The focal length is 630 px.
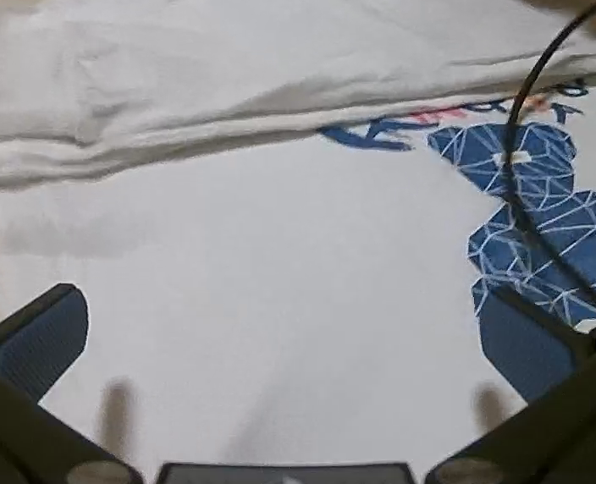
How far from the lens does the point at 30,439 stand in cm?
6.9

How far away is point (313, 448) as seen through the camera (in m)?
0.163

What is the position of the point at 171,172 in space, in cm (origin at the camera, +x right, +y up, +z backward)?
(-4.8, 2.6, -23.3)

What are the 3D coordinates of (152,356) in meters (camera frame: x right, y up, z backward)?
(-0.042, -0.034, -0.179)

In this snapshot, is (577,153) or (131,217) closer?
(131,217)

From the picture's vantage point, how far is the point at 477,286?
20.4 centimetres

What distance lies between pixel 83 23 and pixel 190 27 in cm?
5.5

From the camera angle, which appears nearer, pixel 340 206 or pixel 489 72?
pixel 340 206

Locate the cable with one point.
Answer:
(511, 167)

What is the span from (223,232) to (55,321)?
0.098 metres

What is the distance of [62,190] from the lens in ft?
0.718

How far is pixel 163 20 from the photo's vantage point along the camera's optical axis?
30.5cm

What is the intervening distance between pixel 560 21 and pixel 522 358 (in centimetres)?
27.7

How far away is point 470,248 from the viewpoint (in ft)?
0.706

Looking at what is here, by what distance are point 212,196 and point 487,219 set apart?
10.1cm

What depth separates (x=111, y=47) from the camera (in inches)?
10.78

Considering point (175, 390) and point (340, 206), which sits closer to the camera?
point (175, 390)

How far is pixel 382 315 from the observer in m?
0.195
